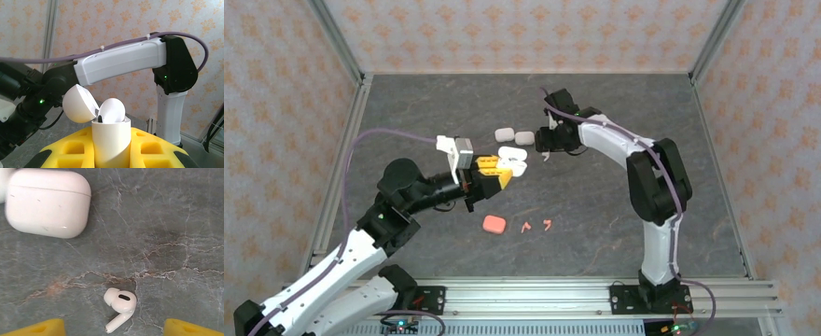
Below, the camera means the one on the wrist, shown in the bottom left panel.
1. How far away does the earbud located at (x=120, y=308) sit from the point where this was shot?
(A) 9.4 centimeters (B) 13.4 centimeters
B
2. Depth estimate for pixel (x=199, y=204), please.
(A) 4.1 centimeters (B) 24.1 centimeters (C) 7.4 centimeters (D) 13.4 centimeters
D
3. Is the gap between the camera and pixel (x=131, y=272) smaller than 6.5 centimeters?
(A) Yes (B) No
B
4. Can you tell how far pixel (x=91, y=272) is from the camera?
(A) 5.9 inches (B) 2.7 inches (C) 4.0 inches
A
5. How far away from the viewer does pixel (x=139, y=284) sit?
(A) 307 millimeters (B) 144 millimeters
B
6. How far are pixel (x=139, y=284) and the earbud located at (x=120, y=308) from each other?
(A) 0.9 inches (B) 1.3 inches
A
